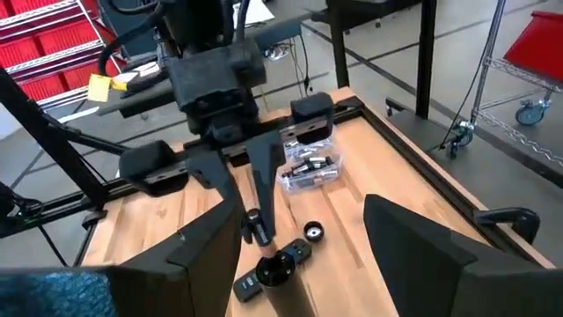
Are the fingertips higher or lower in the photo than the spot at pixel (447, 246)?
Higher.

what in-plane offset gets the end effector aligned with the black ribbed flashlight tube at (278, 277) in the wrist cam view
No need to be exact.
Left by 12 mm and down by 119 mm.

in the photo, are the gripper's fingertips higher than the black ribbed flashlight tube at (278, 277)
Yes.

